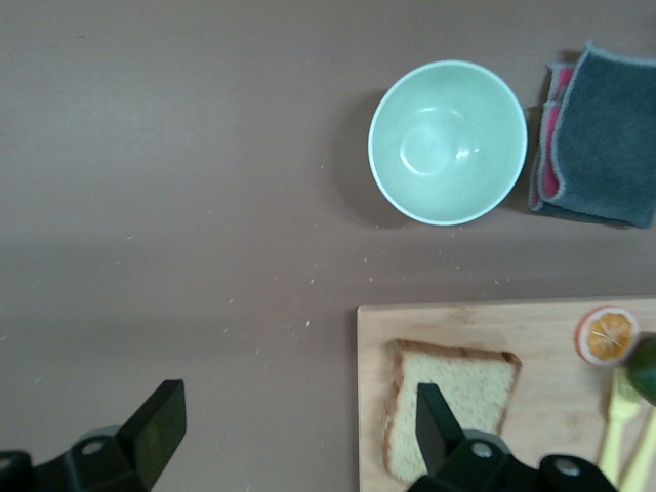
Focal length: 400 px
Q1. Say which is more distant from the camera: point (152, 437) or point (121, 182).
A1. point (121, 182)

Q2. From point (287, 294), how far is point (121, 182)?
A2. Around 17.7 centimeters, point to point.

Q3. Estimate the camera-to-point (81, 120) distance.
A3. 33.7 centimeters or so.

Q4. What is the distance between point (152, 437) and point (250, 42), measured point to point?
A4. Best guess: 31.0 centimeters.

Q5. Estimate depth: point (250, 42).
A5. I'd say 33.0 centimeters.

